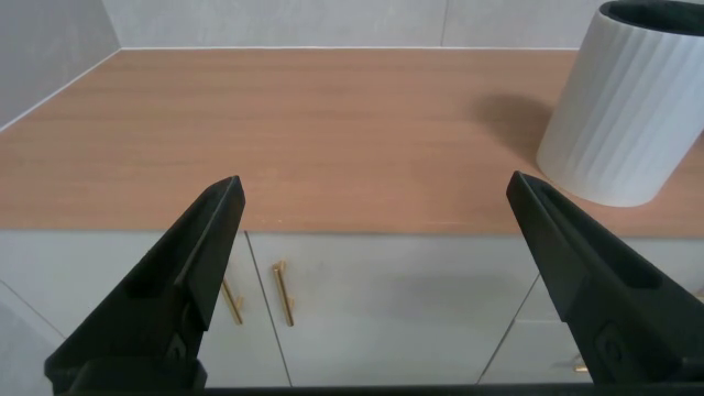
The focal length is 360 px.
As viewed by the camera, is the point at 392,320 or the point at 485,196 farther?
the point at 392,320

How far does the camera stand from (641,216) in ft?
1.384

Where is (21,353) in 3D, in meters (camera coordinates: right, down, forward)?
(-0.572, 0.265, 0.630)

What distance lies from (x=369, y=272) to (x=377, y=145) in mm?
183

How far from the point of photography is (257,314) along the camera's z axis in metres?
0.585

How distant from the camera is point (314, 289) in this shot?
52.6cm

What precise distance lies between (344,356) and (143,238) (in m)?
0.443

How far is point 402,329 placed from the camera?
61.7cm

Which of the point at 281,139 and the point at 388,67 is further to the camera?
the point at 388,67

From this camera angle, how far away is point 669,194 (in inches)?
17.78

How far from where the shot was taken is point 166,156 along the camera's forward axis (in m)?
0.513

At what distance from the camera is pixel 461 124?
0.579m

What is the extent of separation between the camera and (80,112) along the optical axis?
2.035 ft

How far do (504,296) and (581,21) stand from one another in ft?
2.261

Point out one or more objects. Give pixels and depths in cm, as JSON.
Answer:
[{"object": "white holder", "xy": [622, 111], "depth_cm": 37.0}]

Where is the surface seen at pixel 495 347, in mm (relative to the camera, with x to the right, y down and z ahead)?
(271, 269, 666)

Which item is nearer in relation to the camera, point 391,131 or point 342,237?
point 342,237

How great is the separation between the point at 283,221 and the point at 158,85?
1.592 ft
